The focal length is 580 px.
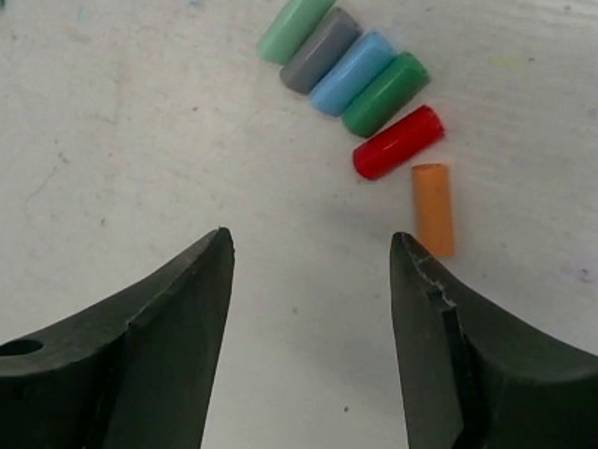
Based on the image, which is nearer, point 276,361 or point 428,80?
point 428,80

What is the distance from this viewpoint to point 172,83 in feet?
0.737

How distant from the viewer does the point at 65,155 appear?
0.847 feet

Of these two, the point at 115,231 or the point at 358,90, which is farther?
the point at 115,231

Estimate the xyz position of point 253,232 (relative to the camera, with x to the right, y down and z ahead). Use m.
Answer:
(-0.017, 0.003, 0.227)

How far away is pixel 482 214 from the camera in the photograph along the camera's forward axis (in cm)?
18.7

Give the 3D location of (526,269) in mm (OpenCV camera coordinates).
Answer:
(74, 15, 185)

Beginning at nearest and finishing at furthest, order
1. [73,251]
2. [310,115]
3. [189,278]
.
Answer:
[189,278] < [310,115] < [73,251]

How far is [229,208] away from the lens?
22.9 centimetres

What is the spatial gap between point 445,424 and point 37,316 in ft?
0.850

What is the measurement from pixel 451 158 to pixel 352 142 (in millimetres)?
35

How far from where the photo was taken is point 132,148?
0.241 metres

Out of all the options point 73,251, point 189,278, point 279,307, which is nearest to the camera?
point 189,278

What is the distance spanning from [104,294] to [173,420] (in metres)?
0.179

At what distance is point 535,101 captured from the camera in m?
0.170

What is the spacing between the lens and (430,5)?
176mm

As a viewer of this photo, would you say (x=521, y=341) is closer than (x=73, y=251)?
Yes

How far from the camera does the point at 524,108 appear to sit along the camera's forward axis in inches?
6.78

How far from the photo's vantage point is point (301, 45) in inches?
7.52

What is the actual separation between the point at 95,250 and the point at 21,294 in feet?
0.191

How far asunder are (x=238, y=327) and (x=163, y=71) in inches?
4.19

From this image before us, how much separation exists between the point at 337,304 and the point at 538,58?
112mm

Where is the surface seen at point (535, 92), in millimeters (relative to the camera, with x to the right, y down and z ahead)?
(72, -40, 170)
